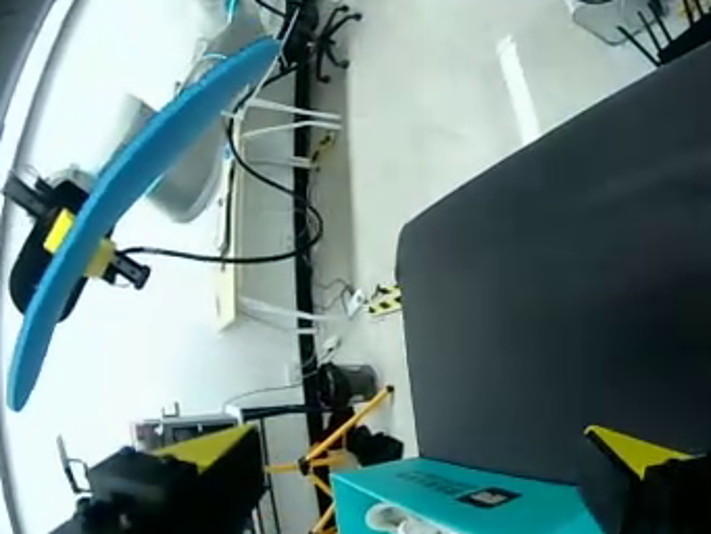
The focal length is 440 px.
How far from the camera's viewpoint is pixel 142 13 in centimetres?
319.2

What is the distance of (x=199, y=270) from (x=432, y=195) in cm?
184.5

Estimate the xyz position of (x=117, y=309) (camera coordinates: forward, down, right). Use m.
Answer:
(2.707, 0.277, -1.652)

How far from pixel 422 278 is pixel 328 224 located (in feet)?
8.184

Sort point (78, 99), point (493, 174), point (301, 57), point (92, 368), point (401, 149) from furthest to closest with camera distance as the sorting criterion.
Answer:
1. point (301, 57)
2. point (78, 99)
3. point (92, 368)
4. point (401, 149)
5. point (493, 174)

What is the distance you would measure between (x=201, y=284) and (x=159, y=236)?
1.537 feet

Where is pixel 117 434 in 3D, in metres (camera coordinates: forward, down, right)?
(2.500, 1.095, -1.643)

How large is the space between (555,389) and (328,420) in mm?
2655

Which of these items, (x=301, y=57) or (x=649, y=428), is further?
(x=301, y=57)

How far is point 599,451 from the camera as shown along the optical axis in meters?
0.081

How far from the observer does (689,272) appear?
304 millimetres

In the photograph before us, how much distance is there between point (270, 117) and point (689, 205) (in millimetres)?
3342

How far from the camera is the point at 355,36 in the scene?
2930 millimetres

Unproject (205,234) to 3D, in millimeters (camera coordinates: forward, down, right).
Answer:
(3108, -239, -1111)

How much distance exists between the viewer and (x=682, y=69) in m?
0.299

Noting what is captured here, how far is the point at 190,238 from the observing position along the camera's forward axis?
10.034 feet

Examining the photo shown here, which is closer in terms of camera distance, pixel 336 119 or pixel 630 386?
pixel 630 386

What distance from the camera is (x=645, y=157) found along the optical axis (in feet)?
1.137

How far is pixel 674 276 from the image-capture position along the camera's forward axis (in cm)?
31.8

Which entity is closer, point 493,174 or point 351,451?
point 493,174

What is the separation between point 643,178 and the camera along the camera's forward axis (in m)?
0.350

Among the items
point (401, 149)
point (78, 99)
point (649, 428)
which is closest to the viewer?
point (649, 428)

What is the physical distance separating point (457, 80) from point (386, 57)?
80.4 cm
